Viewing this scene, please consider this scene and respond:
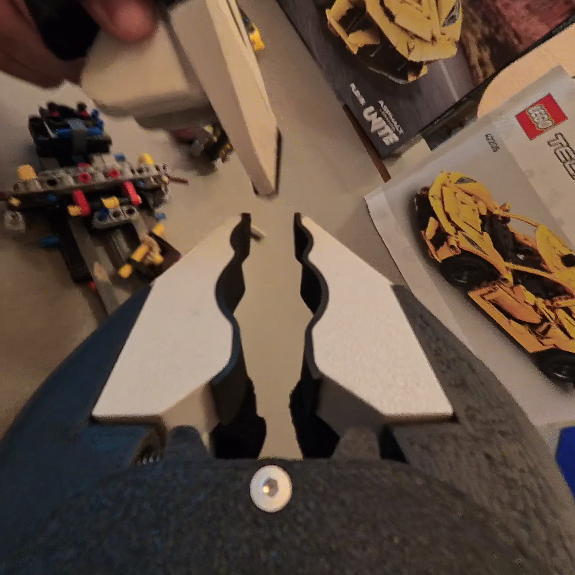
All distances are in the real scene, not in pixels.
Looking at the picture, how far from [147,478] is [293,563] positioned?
2.3 centimetres

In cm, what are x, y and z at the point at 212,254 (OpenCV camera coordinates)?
(-2.4, -1.2, 10.6)

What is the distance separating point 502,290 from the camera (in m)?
0.316

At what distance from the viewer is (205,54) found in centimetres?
9.6

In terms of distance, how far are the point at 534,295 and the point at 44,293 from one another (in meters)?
0.364

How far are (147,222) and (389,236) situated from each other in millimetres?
250

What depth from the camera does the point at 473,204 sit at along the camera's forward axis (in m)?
0.304

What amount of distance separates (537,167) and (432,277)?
0.129 m

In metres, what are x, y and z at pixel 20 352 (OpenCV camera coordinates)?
(-0.131, 0.030, 0.166)

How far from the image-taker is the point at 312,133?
0.366 meters

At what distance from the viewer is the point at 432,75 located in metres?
0.353

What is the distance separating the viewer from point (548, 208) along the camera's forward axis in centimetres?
27.3

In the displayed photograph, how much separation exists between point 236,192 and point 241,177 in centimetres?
1.9

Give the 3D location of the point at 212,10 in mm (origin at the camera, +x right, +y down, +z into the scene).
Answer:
(-22, -82, 91)

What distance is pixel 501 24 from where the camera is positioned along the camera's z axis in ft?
0.993

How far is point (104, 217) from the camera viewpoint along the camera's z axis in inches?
7.35

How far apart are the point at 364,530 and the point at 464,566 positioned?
0.040 feet

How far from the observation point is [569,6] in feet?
0.899
